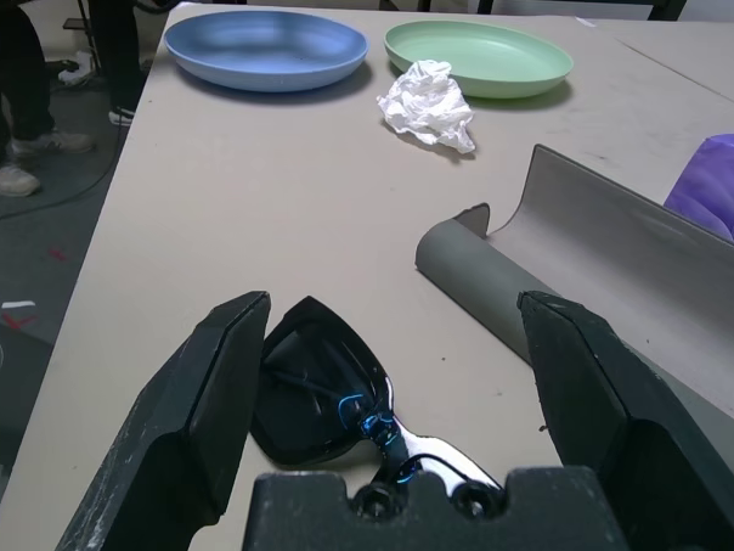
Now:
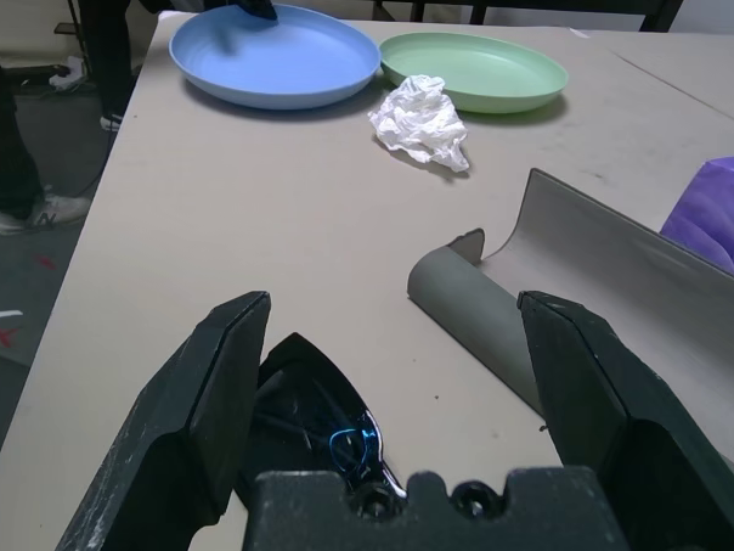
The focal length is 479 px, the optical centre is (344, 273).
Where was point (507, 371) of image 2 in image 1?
[511, 335]
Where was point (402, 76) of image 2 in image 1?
[409, 61]
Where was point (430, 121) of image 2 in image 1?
[437, 104]
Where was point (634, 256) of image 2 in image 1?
[635, 227]
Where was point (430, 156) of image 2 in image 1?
[437, 138]
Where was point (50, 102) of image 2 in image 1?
[59, 97]
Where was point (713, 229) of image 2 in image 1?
[713, 202]
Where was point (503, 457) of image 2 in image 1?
[507, 414]
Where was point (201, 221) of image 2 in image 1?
[216, 199]
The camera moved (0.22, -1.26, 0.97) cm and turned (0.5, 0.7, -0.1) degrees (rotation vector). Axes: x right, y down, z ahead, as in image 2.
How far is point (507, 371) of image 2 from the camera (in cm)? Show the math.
Same point in image 1: (511, 335)
Lens distortion: small
Corrected for the turn = (511, 335) rotated by (-0.5, -0.7, 0.1) degrees = (505, 339)
Shift in y = 339 - 371 = -32 px
Pixels from centre = 339 - 273 = 66 px
Depth = (focal length × move down - pixels from centre × move ahead) / shift = (479 × (-1.26) - 66 × 0.97) / (-32) = (-603.54 - 64.02) / (-32) = -667.56 / (-32) = 20.9 cm
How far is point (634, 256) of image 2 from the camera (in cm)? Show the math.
Same point in image 1: (635, 227)
Lens distortion: small
Corrected for the turn = (635, 227) rotated by (-0.5, -0.7, 0.1) degrees = (627, 232)
Shift in y = 232 - 256 = -24 px
Pixels from centre = 232 - 273 = -41 px
Depth = (focal length × move down - pixels from centre × move ahead) / shift = (479 × (-1.26) - (-41) × 0.97) / (-24) = (-603.54 - (-39.77)) / (-24) = -563.77 / (-24) = 23.5 cm
